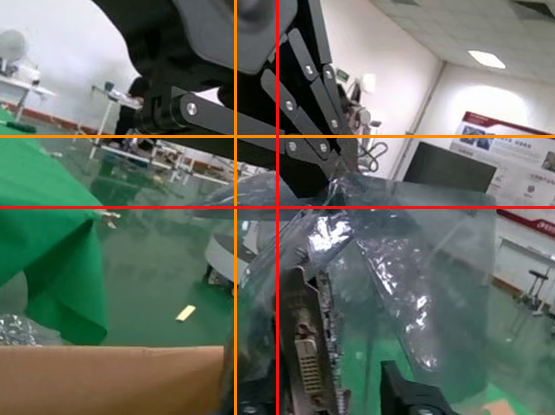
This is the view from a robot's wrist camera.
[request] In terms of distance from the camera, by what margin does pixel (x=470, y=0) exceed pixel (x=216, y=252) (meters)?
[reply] 3.43 metres.
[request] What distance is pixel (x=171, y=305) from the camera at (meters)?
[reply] 2.71 metres.
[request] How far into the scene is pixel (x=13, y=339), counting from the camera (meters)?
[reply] 0.58 metres.
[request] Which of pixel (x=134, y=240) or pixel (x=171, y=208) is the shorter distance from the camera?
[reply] Pixel (x=134, y=240).
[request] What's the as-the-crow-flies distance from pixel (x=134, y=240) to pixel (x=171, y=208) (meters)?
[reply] 1.28 metres.
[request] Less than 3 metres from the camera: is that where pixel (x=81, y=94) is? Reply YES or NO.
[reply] NO.
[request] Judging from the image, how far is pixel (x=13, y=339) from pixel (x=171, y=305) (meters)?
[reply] 2.17 metres.
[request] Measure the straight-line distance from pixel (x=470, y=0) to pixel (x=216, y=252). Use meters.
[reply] 5.52 metres.
